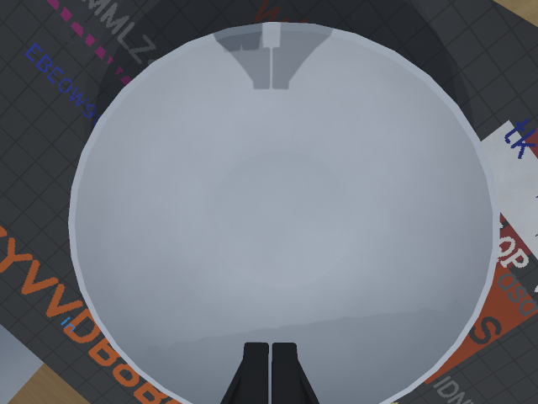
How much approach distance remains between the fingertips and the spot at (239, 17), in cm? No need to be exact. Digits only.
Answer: 13
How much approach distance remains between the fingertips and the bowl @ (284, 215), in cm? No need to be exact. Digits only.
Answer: 12
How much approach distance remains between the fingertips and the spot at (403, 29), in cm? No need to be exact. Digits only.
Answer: 13
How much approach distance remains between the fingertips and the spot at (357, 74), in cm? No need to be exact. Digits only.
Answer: 10
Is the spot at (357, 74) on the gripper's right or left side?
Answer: right
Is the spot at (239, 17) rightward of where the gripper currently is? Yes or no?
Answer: No.
